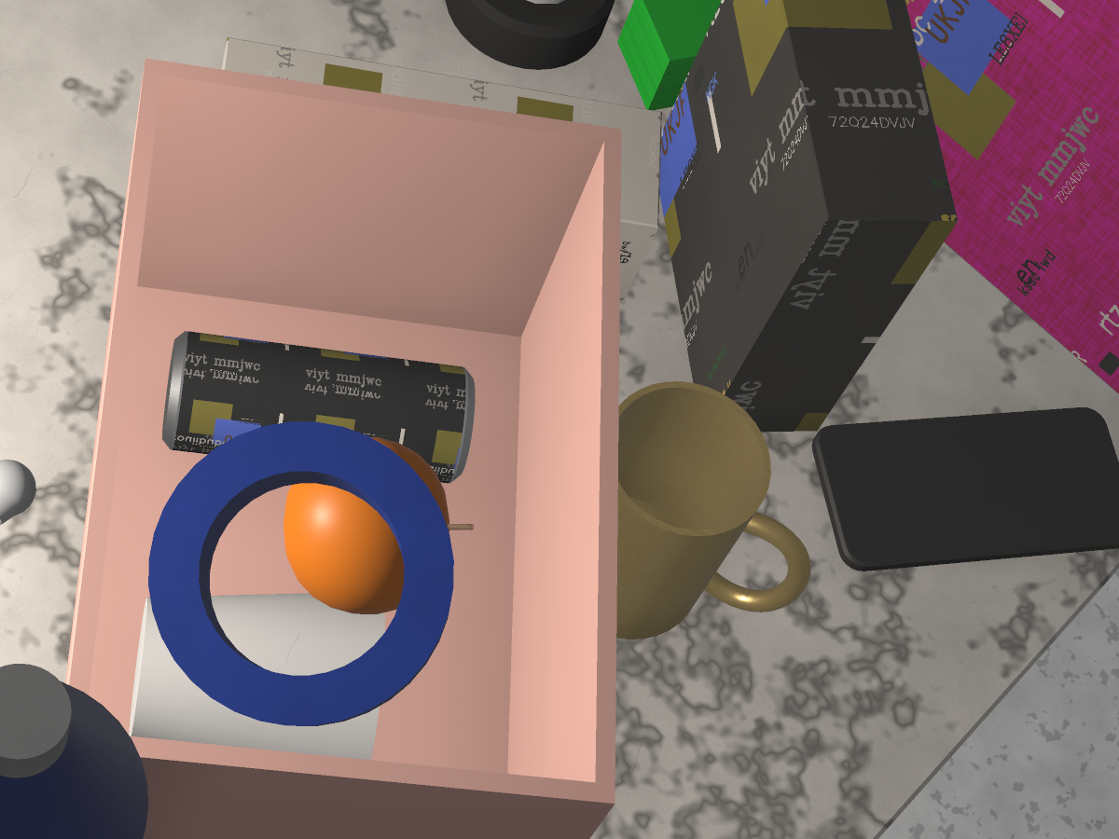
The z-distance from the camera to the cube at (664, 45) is 49 in.
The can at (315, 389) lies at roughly 44 in from the camera.
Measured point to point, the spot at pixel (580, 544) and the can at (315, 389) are 7 in apart.
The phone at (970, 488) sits 48 in from the camera.
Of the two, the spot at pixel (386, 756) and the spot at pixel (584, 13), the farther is the spot at pixel (584, 13).
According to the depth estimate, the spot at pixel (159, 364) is 46 in from the camera.
